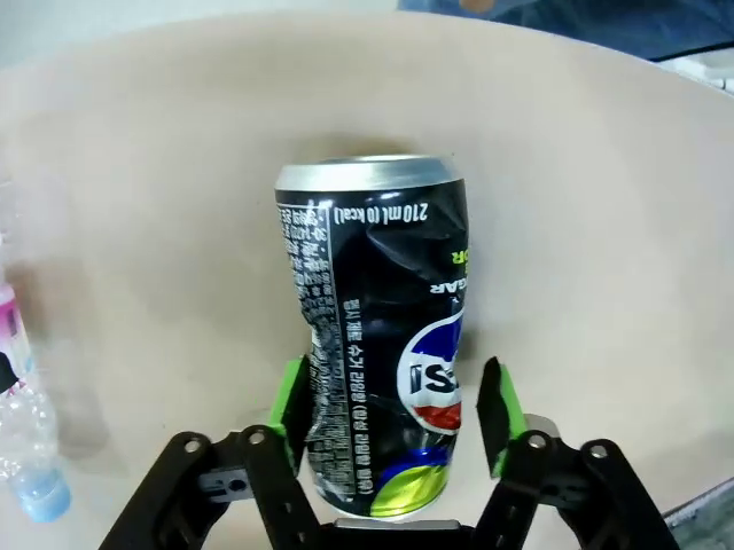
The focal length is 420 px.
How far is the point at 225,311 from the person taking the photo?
14.8cm

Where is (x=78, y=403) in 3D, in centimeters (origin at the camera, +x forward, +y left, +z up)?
(15.7, 13.6, -5.8)

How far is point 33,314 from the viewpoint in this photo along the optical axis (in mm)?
142

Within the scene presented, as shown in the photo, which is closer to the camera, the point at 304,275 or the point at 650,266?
the point at 304,275

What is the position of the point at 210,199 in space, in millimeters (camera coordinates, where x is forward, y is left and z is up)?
(136, 54, 28)

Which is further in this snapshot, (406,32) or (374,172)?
(406,32)

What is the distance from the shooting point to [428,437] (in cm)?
11.8

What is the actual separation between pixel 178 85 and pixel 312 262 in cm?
8.3

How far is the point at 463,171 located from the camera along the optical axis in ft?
0.456

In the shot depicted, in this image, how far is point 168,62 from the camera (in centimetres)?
12.0

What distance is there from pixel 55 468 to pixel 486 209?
23.2 centimetres

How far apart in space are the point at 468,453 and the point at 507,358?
0.052 m

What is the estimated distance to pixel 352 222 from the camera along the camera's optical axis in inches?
3.87

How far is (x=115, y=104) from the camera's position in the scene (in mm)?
122

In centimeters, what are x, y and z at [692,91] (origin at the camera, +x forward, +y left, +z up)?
(13.1, -14.7, 8.6)

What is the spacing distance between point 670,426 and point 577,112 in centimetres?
19.0

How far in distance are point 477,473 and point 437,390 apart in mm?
98

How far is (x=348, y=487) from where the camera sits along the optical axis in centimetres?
12.3

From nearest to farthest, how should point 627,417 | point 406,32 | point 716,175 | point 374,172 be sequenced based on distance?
point 374,172
point 406,32
point 716,175
point 627,417

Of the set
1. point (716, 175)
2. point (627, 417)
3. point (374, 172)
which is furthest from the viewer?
point (627, 417)

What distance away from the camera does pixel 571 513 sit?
3.52 inches

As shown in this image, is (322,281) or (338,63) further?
(338,63)

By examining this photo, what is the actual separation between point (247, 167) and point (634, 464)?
25.8 cm
